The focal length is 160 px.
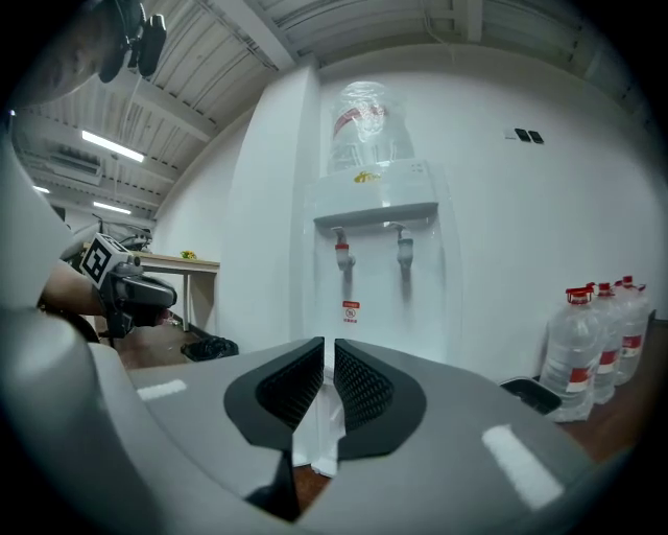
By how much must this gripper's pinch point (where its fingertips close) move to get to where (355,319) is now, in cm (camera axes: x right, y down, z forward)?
(5.2, 6.3, 20.9)

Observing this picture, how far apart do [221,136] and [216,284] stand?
2202mm

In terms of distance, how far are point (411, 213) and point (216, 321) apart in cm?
153.0

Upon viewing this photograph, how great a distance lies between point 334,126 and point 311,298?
0.563 m

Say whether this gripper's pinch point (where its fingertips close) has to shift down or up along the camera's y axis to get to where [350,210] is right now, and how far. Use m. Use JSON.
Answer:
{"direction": "up", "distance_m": 0.158}

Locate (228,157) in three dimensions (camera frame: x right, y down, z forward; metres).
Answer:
(-1.267, -1.274, 1.462)

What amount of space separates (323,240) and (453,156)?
83.7 centimetres

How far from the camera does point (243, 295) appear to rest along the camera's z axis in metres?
0.685

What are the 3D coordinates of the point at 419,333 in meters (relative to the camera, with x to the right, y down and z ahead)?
(0.160, 0.132, 0.259)

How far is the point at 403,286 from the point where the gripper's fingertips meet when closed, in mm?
226

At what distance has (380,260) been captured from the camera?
1.011 feet

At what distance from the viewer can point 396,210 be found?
0.916ft

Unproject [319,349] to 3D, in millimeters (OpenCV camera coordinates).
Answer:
(-9, 56, 94)

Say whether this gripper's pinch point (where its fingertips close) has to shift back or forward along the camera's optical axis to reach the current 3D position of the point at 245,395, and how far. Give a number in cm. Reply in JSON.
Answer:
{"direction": "back", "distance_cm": 6.2}

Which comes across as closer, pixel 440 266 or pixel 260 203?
pixel 440 266

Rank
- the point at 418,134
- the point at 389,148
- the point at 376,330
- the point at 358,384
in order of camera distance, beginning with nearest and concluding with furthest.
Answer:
1. the point at 358,384
2. the point at 376,330
3. the point at 389,148
4. the point at 418,134

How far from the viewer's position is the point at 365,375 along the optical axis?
71 millimetres

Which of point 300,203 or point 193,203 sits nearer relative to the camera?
point 300,203

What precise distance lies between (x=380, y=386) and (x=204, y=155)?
11.191 feet

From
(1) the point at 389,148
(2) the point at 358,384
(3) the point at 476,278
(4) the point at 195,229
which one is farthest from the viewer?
(4) the point at 195,229

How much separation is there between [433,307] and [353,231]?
8.67 inches

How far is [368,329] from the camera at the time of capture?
0.988ft

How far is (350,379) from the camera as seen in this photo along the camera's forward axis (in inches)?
3.28

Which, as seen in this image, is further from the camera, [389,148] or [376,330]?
[389,148]

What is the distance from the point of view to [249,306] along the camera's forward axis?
0.661 m

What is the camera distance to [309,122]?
0.786 meters

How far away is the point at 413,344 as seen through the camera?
0.260m
